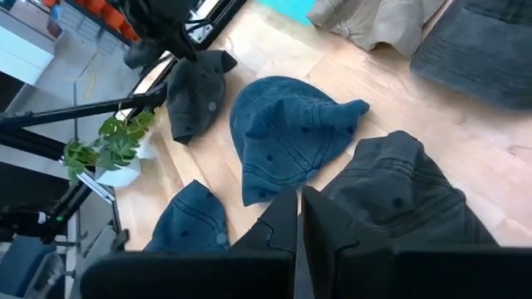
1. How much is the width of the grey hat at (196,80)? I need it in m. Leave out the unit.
0.108
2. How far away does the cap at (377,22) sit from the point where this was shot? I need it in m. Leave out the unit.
0.326
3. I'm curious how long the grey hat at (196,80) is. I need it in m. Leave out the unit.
0.178
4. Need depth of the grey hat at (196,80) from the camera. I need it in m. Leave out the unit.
0.503
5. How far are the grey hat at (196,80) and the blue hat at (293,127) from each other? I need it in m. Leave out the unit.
0.242
